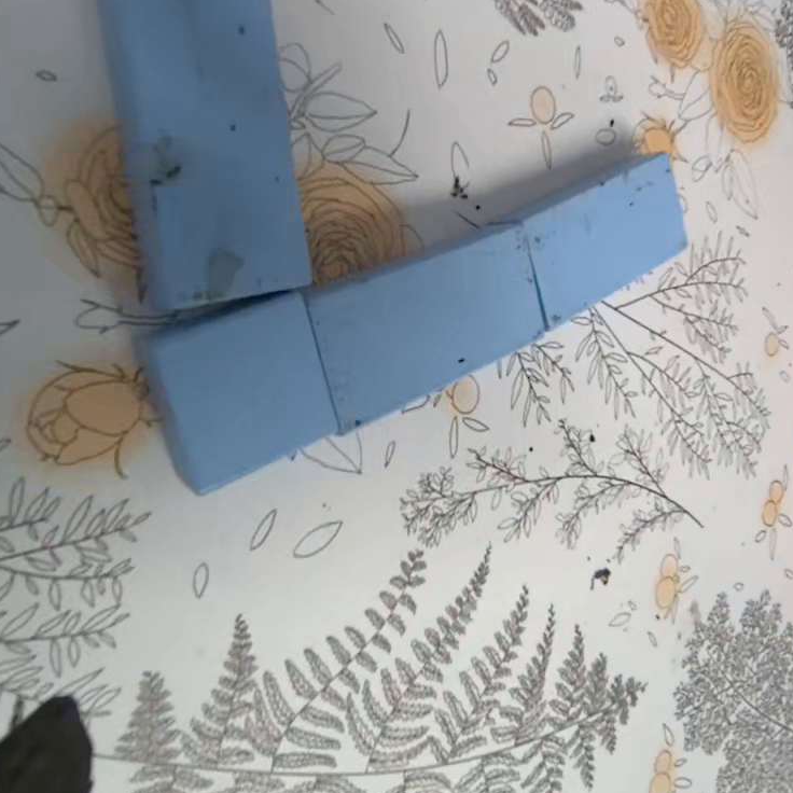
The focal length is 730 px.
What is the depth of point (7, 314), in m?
0.128
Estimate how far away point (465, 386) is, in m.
0.188
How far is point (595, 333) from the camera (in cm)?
21.4
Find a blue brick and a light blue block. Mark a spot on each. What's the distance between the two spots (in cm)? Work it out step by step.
Blue brick: at (420, 323), depth ≈ 16.1 cm
Light blue block: at (183, 0), depth ≈ 12.9 cm
Difference in the image plane ≈ 6.8 cm
Depth difference = 16.1 − 12.9 = 3.2 cm
Straight-line distance = √(difference in the image plane² + depth difference²) = √(6.8² + 3.2²) = 7.5 cm
